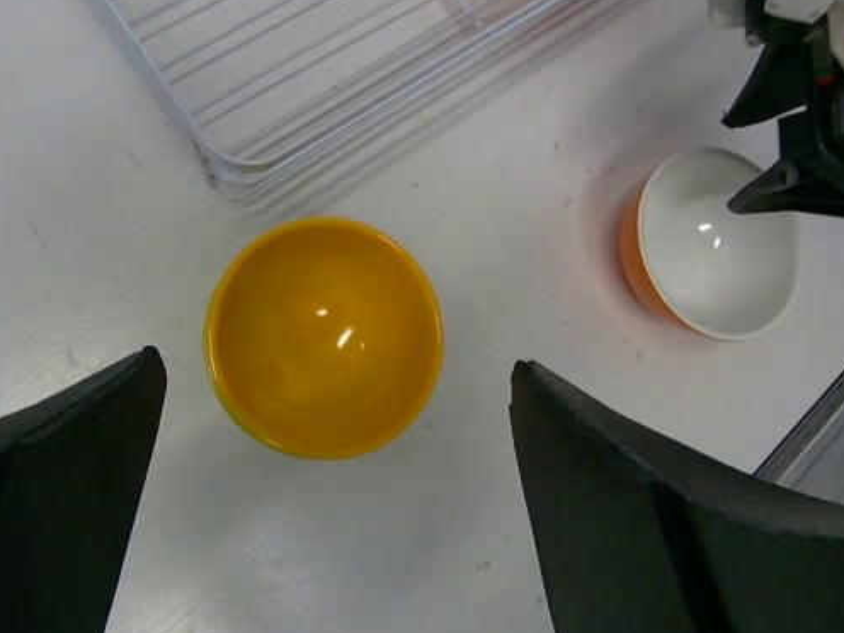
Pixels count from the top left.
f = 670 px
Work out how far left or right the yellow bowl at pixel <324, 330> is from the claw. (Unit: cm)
1.5 cm to the left.

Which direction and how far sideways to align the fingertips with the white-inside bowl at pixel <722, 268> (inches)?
9.7 in to the right.

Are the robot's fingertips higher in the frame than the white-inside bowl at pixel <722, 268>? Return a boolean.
False.

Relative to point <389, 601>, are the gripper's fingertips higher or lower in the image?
Higher.

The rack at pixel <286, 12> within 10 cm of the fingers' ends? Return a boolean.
False

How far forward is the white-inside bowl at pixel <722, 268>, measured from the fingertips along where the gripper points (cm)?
21.9 cm.

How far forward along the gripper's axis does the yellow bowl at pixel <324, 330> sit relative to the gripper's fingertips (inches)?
4.8 in.

